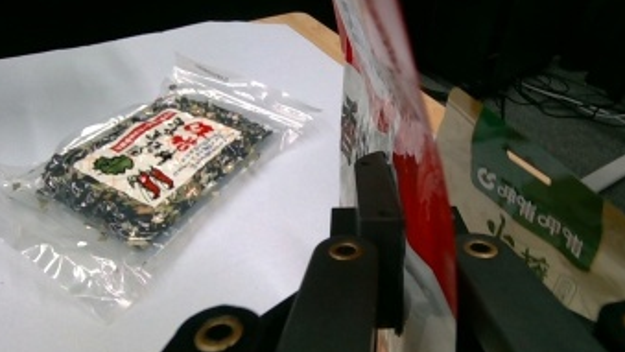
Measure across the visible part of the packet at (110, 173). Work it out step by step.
Real span ≈ 26.4 cm
Edge pixels: (26, 257), (215, 70)
Span in pixels = sqrt((215 - 26)^2 + (257 - 70)^2) = 266 px
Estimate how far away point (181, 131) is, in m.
0.408
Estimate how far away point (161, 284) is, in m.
0.297
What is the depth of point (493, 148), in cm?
19.1
